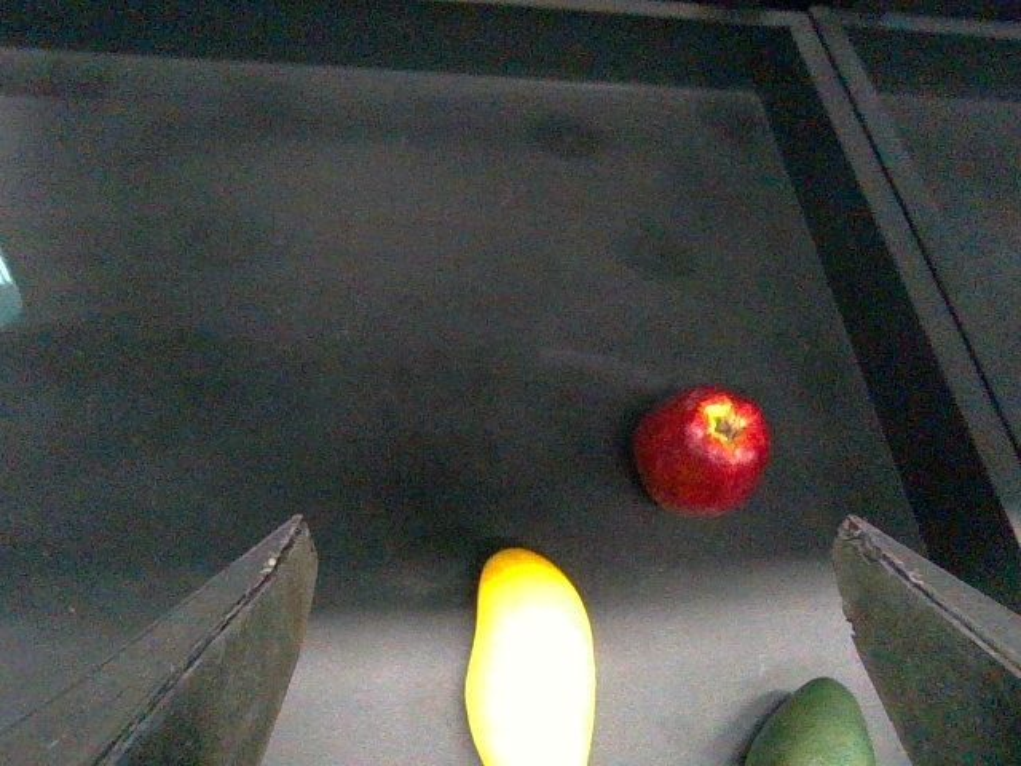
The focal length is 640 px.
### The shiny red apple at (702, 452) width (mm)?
It's about 74 millimeters across.

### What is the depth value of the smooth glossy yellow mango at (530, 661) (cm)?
29.5 centimeters.

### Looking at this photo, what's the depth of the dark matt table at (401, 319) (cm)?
It's 43.5 centimeters away.

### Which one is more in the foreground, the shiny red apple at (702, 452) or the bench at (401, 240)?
The shiny red apple.

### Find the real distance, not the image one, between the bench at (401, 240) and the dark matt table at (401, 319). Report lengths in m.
approx 0.072 meters

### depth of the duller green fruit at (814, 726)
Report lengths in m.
Roughly 0.303 meters from the viewpoint.

